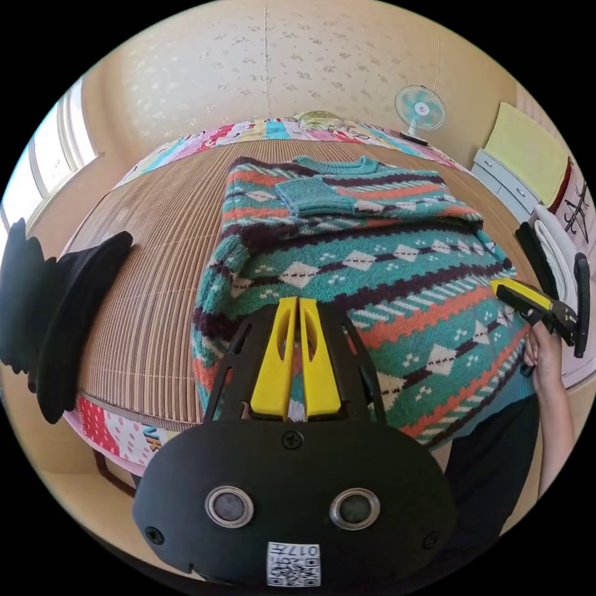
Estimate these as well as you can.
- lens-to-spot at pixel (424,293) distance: 20 centimetres
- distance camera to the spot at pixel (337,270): 22 centimetres
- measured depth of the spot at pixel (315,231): 25 centimetres
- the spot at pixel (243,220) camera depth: 23 centimetres
